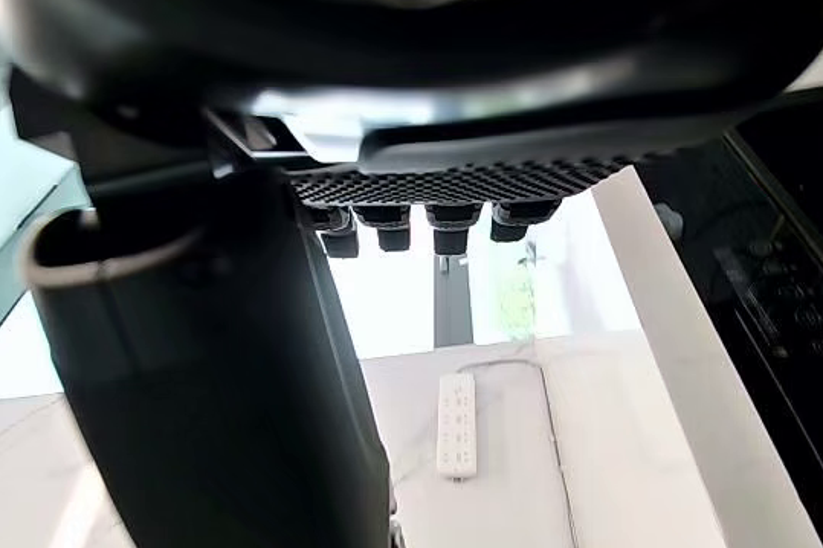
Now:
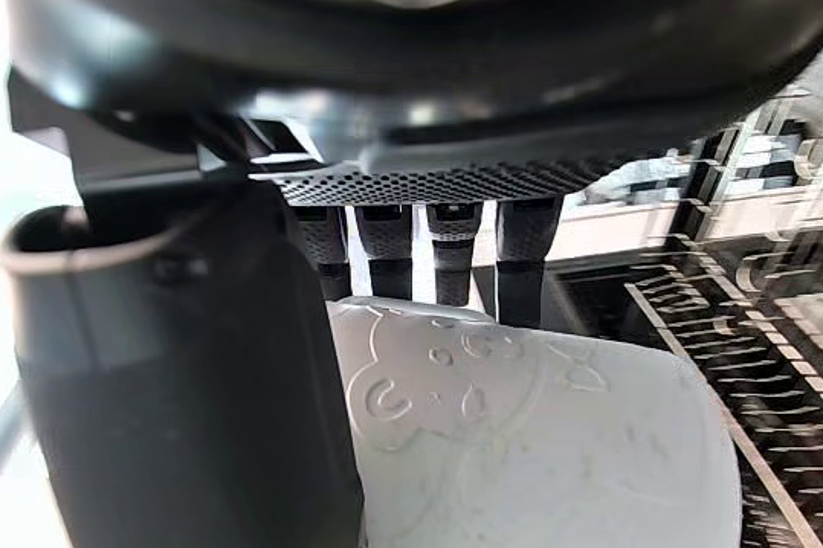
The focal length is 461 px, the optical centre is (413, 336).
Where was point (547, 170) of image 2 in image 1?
on the gripper
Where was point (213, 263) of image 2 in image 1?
on the gripper
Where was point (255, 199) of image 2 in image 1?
on the gripper
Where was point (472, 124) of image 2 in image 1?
on the gripper
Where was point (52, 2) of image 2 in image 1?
on the gripper
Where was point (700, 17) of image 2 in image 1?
on the gripper
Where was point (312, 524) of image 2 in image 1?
on the gripper
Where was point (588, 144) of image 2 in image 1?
on the gripper
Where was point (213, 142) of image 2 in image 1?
on the gripper
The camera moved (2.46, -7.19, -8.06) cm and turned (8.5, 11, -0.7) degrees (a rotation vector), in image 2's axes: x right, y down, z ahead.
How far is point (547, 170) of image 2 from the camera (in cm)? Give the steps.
In image 1: it moves with the camera, so can't triangulate
Depth by eye ≈ 7.3 cm
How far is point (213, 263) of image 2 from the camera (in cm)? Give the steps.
In image 1: it moves with the camera, so can't triangulate
Depth by eye ≈ 4.5 cm
